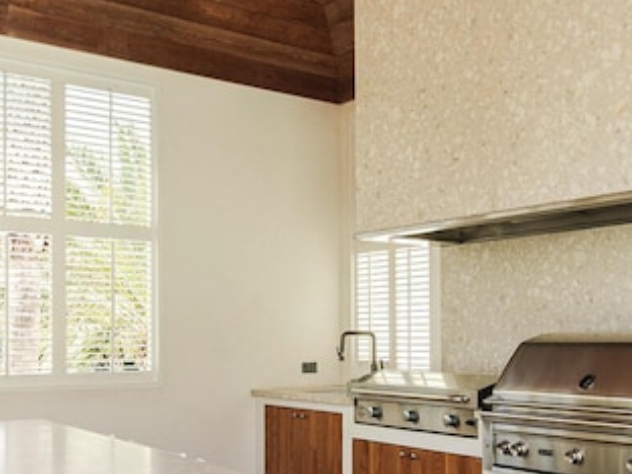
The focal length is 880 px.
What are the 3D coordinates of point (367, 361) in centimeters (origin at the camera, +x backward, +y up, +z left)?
(-570, -82, -34)

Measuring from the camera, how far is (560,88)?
3553 mm

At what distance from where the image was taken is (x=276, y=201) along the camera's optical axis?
5.80m

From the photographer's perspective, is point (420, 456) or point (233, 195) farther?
point (233, 195)

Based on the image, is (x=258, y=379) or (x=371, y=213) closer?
(x=371, y=213)

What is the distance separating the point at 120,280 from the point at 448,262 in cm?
187

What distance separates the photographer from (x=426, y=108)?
4.26 m

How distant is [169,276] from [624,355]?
9.52 ft

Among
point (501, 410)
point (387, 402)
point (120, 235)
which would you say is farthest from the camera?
point (120, 235)

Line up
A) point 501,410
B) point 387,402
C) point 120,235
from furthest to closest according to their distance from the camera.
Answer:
point 120,235, point 387,402, point 501,410

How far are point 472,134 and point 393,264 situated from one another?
1647 mm

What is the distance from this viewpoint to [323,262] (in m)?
5.95

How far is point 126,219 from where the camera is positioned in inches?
205

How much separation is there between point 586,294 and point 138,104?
2822 millimetres

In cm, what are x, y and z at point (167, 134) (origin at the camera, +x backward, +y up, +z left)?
(-540, 59, 87)

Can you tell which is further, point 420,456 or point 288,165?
point 288,165

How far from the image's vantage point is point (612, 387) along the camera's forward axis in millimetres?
3203

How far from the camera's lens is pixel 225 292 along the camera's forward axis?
5.53 meters

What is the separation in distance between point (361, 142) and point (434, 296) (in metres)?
1.02

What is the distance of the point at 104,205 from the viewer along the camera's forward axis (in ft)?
16.9

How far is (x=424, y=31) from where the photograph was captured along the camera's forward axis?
4.30 metres

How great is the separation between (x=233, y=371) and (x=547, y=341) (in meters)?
2.39

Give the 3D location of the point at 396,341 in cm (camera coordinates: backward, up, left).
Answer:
(-541, -65, -50)
